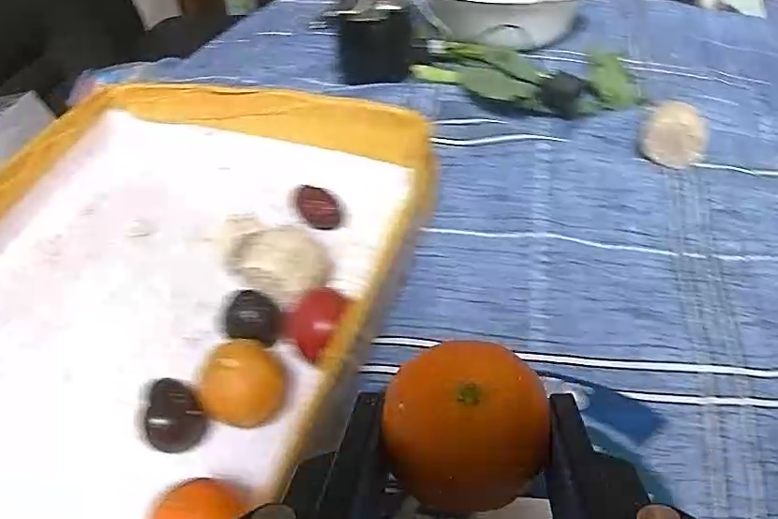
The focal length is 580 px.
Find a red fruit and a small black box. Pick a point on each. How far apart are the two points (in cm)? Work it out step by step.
Red fruit: pixel (318, 322), depth ≈ 20.5 cm
Small black box: pixel (371, 48), depth ≈ 37.0 cm
Gap across the image ≈ 16.6 cm
Depth gap = 37.0 − 20.5 = 16.5 cm
Straight-line distance = √(gap across the image² + depth gap²) = √(16.6² + 16.5²) = 23.4 cm
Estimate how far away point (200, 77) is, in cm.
40.2
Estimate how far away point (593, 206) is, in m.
0.29
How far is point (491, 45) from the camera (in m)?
0.39
